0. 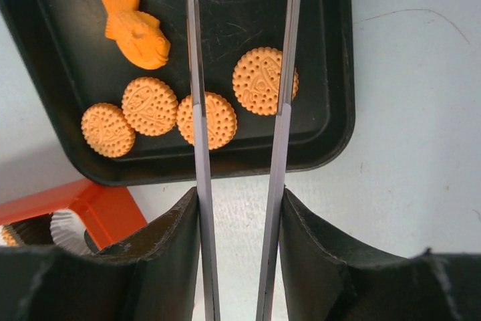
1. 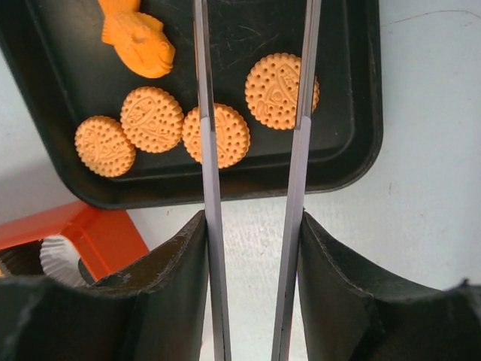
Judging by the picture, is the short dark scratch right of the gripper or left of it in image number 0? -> right
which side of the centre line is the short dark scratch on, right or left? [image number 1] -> right
